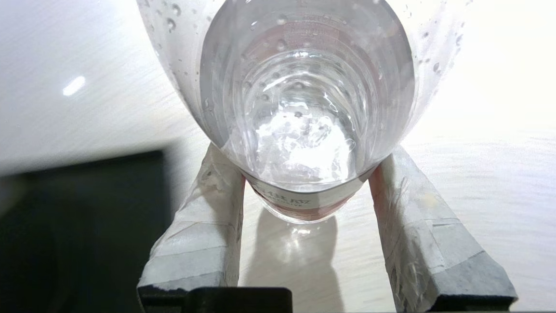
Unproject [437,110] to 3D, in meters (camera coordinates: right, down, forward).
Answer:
(0.136, -0.039, 0.261)

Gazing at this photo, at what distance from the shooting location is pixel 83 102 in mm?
303

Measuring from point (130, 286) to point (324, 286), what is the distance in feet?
0.50

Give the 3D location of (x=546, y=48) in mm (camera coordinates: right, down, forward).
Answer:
(237, -95, 266)

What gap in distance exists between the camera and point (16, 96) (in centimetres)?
31.4

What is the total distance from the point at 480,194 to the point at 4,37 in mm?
498

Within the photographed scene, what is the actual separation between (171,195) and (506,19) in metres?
0.34

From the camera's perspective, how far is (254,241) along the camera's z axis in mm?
247

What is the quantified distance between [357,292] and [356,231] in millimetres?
45

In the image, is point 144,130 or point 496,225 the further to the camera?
point 144,130

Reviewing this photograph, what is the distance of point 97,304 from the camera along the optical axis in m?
0.24

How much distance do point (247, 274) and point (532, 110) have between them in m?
0.27

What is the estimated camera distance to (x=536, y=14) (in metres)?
0.28

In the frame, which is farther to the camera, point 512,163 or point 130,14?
point 130,14

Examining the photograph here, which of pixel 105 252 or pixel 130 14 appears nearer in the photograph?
pixel 105 252

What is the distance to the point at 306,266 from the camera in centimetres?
23.7

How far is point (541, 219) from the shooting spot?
22.8 centimetres

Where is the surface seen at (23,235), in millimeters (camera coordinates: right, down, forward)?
(-217, 67, 262)

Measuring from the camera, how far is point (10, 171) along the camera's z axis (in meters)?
0.29

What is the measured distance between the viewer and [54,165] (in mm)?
282

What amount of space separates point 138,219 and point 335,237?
0.536 ft
